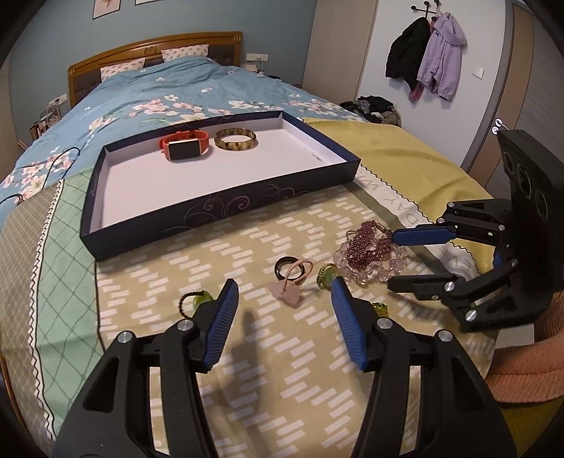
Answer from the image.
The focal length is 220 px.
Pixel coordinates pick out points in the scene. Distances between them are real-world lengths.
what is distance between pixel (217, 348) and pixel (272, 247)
Approximately 107 mm

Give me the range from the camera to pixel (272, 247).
Approximately 175 mm

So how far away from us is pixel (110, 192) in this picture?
Approximately 190 mm

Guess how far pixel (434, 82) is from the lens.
Approximately 1016 mm

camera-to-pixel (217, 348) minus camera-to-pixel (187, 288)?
Approximately -63 mm

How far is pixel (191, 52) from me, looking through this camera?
Approximately 1317 mm

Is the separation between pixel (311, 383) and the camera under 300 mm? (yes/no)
Yes

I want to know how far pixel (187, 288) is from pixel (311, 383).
Approximately 104 mm

